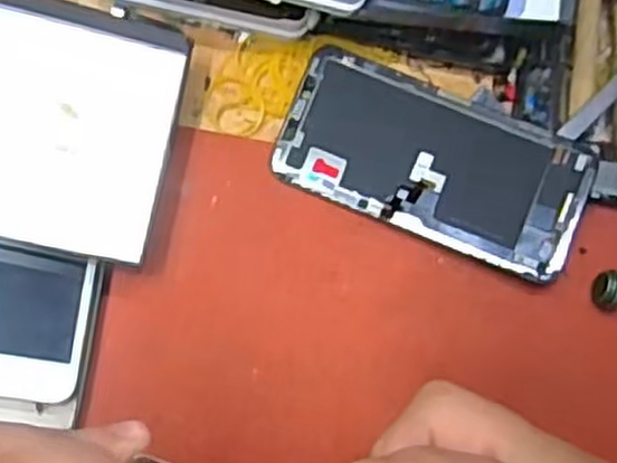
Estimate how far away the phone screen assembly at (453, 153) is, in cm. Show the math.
Edges: (289, 108), (579, 223)
Physical span ~ 14.4 cm
Span in pixels = sqrt((579 - 289)**2 + (223 - 108)**2) = 312 px
Focal length ~ 850 px
Depth = focal length * physical span / span in pixels = 850 * 14.4 / 312 = 39.2 cm
